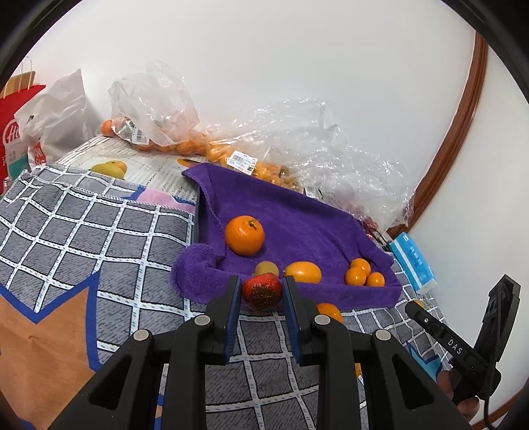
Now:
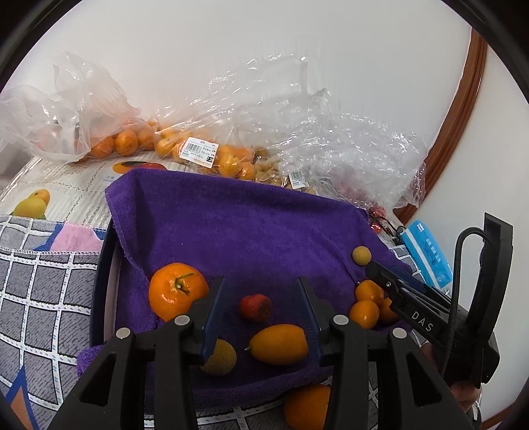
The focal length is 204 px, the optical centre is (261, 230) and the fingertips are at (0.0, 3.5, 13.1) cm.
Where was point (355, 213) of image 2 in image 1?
[352, 221]
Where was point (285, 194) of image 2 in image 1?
[302, 199]
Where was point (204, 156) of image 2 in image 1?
[246, 166]
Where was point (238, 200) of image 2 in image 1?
[271, 198]
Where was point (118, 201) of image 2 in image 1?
[201, 178]
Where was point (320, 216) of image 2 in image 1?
[326, 218]
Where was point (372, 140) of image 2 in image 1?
[367, 166]
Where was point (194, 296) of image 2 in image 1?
[258, 232]
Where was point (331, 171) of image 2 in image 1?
[336, 187]
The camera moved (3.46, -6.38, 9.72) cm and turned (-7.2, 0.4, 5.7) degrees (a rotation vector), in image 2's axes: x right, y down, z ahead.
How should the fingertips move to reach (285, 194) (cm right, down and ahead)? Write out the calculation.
Same point in image 1: (302, 199)
Lens distortion: small
Without the rotation = (302, 199) rotated by (7.2, -0.4, -5.7) degrees = (297, 168)
Disparity in y = 168 - 194 = -26 px
Pixels from centre = 168 - 230 = -62 px
Depth = (focal length * move down - pixels from centre * move ahead) / disparity = (204 * (-6.38) - (-62) * 9.72) / (-26) = (-1301.52 - (-602.64)) / (-26) = -698.88 / (-26) = 26.9 cm
Right of the camera = (x - centre x) * depth / focal length = (285 - 261) * 26.9 / 204 = 3.2 cm
Down from the camera = (y - centre y) * depth / focal length = (194 - 230) * 26.9 / 204 = -4.7 cm
From the fingertips = (right, down, depth) - fingertips = (3.2, -4.7, 26.9) - (0.0, 3.5, 13.1) = (3.2, -8.2, 13.8) cm
Would the fingertips close on that exact spot? no
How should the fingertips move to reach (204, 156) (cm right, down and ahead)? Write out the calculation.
Same point in image 1: (246, 166)
Lens distortion: too large to triangulate
Depth: about 27.3 cm
Right of the camera: about -8.2 cm
Down from the camera: about -10.7 cm
From the fingertips = (right, down, depth) - fingertips = (-8.2, -10.7, 27.3) - (0.0, 3.5, 13.1) = (-8.2, -14.2, 14.2) cm
Would the fingertips close on that exact spot? no
